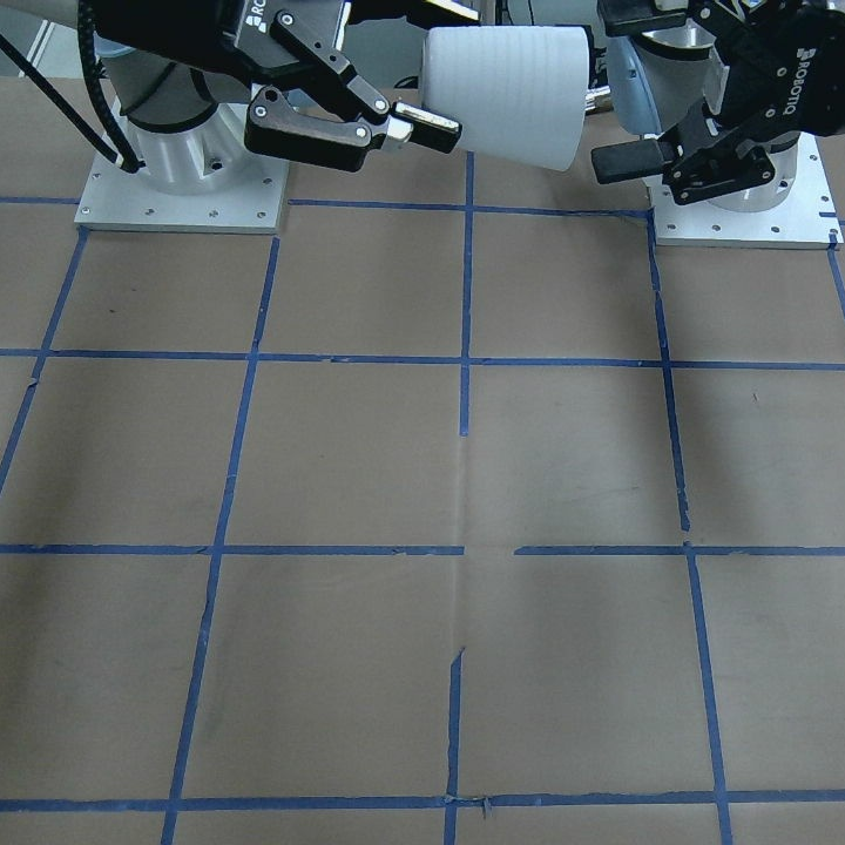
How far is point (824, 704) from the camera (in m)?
0.79
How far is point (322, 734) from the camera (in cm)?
75.6
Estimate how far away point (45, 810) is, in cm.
71.4
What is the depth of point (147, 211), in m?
1.04
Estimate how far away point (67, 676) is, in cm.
77.0
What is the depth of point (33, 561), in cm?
82.8
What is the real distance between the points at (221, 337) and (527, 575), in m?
0.47
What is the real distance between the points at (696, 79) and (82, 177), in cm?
79.8
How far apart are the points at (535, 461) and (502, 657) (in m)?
0.22
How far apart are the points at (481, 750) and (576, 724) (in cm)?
9.2
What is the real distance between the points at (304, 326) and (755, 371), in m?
0.55
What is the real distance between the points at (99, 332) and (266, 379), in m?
0.21
